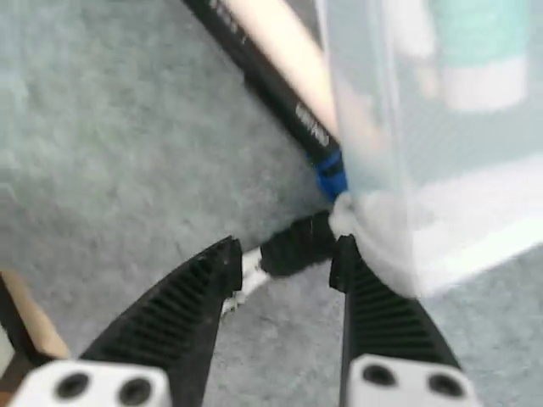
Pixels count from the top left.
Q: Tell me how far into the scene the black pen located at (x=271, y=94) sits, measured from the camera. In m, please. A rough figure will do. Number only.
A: 0.11
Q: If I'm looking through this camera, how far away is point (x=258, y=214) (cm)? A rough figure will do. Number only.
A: 14
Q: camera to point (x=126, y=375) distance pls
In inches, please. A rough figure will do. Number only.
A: 3
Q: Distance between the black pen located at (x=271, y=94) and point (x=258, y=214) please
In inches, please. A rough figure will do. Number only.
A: 2
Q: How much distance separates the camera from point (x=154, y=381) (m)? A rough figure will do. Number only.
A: 0.07
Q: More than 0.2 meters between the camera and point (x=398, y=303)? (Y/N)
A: N
